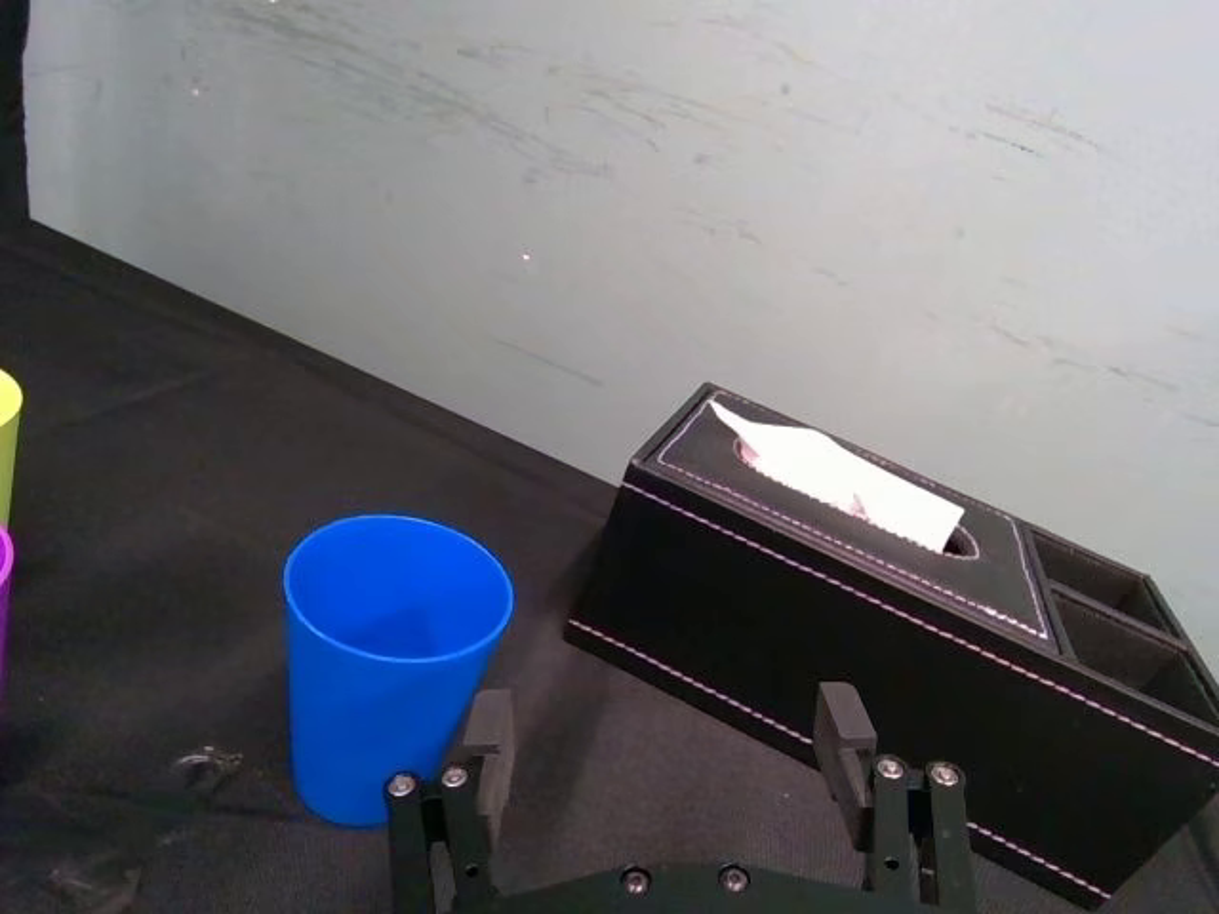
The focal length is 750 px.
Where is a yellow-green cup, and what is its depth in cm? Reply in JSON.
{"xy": [10, 395], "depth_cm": 22.9}
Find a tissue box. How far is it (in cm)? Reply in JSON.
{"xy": [1010, 655], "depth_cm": 26.8}
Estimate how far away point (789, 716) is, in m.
0.310
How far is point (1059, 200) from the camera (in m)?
0.553
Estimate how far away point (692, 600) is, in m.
0.306
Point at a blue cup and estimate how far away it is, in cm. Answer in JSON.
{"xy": [400, 604], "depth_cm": 25.1}
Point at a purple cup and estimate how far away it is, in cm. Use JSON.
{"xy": [6, 541], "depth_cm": 18.2}
